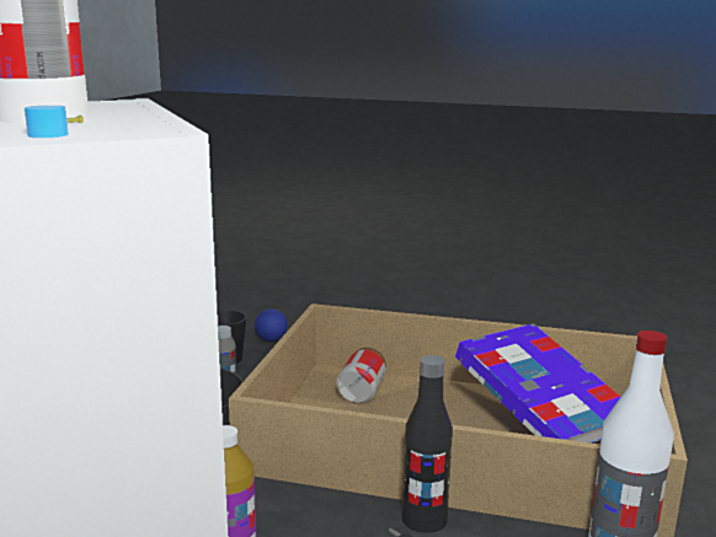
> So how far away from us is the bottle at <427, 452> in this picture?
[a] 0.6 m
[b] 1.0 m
b
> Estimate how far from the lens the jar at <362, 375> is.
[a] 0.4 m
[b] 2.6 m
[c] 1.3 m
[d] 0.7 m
c
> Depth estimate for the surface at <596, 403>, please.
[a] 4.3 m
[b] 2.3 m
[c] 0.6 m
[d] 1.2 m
d
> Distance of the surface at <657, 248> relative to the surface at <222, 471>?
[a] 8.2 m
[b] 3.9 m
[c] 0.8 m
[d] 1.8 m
d
